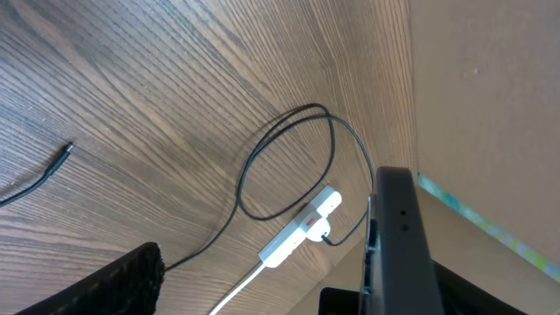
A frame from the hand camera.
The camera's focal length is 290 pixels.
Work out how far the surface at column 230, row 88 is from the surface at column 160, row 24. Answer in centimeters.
10 centimeters.
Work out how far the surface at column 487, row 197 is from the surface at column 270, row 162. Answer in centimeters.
55 centimeters.
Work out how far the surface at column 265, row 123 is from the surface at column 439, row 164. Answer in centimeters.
54 centimeters.
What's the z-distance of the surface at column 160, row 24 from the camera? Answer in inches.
10 inches.
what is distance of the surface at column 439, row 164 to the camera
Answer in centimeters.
72 centimeters.
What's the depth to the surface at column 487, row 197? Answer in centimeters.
66 centimeters.
